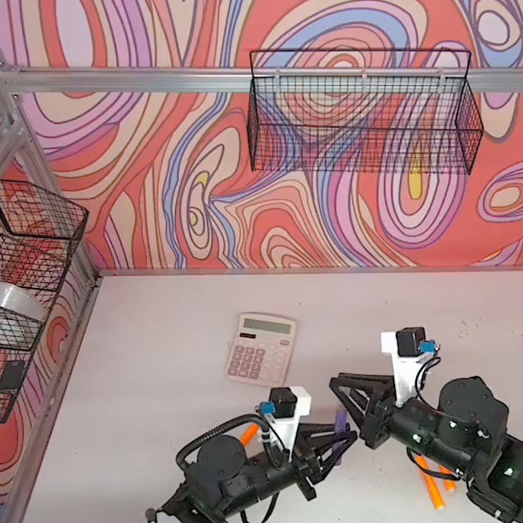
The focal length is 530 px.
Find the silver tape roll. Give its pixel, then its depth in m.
(19, 301), 0.746 m
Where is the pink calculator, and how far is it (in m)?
(259, 352), 1.063 m
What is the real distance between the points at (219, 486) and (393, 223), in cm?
76.1
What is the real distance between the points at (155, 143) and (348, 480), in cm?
72.9
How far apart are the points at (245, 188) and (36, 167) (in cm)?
40.1
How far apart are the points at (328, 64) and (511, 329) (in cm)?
64.3
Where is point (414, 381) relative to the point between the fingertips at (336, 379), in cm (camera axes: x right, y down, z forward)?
9.5, -0.4, -5.9
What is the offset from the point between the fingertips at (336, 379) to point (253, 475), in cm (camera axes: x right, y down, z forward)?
-10.6, 11.8, -4.0
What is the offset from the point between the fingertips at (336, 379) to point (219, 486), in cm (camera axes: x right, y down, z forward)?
-13.8, 11.4, -9.8
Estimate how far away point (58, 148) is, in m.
1.027
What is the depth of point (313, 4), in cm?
86.5
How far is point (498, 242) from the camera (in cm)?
124.1
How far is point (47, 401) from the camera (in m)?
1.063
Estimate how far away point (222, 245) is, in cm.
122.3
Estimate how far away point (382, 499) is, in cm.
89.4
